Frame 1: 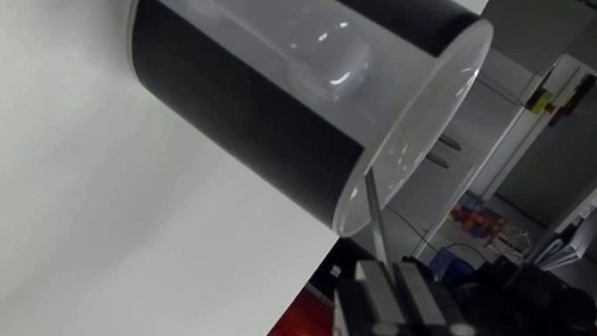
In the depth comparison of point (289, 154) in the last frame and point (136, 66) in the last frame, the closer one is point (289, 154) in the last frame.
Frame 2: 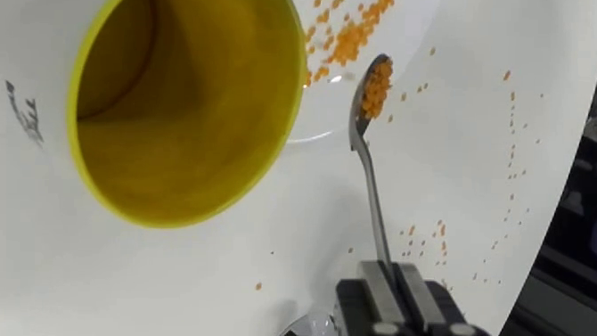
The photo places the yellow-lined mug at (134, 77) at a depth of 25.3 cm.
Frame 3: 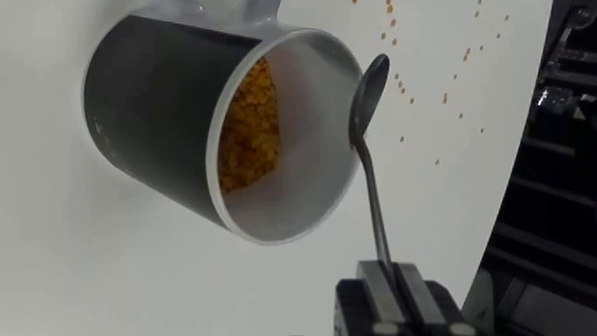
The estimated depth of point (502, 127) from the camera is 59.4 cm.
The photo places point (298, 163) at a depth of 29.2 cm.
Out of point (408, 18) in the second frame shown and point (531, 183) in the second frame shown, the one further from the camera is point (531, 183) in the second frame shown.
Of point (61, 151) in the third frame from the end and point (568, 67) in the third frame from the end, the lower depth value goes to point (61, 151) in the third frame from the end.
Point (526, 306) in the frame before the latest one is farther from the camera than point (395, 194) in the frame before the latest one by 240.6 cm.
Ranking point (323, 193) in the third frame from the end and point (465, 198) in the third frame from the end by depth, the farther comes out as point (465, 198) in the third frame from the end.
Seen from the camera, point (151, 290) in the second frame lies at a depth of 32.6 cm.
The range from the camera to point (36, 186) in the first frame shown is 22.2 cm.
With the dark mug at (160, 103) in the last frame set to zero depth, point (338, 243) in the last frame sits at 22.2 cm.
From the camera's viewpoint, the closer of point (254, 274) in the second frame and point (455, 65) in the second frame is point (254, 274) in the second frame.
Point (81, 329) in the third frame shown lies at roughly 31.3 cm from the camera.
